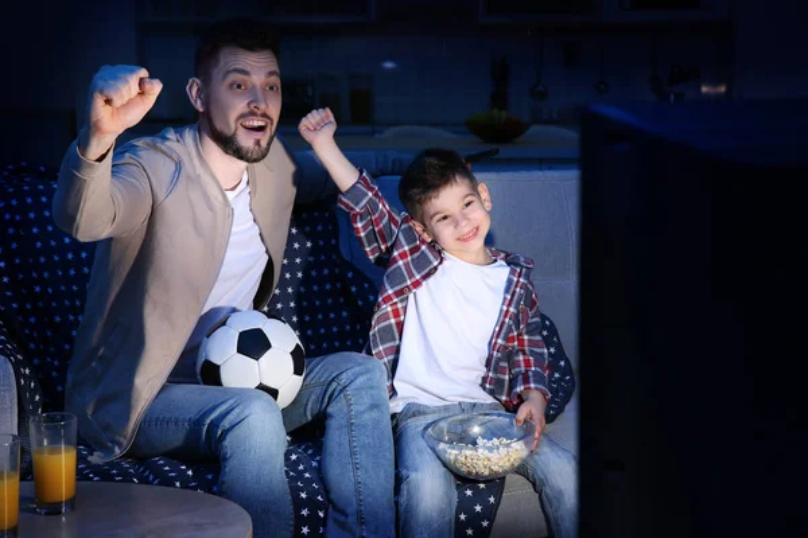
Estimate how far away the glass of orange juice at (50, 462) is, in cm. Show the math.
Opposite edges: (53, 412), (56, 514)
Physical size: about 14.7 cm
Apparent size = sqrt((56 - 53)^2 + (514 - 412)^2) = 102 px
Focal length: about 1060 px
Depth = focal length * physical size / apparent size = 1060 * 14.7 / 102 = 152.8 cm
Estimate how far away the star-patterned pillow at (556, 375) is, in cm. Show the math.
Opposite edges: (544, 313), (549, 423)
Physical size: about 25.0 cm
Apparent size = sqrt((549 - 544)^2 + (423 - 313)^2) = 110 px
Depth = focal length * physical size / apparent size = 1060 * 25.0 / 110 = 240.9 cm
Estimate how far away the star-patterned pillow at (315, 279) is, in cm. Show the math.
Opposite edges: (319, 203), (319, 356)
Physical size: about 34.8 cm
Apparent size = 356 - 203 = 153 px
Depth = focal length * physical size / apparent size = 1060 * 34.8 / 153 = 241.1 cm
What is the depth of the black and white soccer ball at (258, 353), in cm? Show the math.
Opposite edges: (202, 342), (304, 374)
Physical size: about 20.1 cm
Apparent size = sqrt((304 - 202)^2 + (374 - 342)^2) = 107 px
Depth = focal length * physical size / apparent size = 1060 * 20.1 / 107 = 199.1 cm
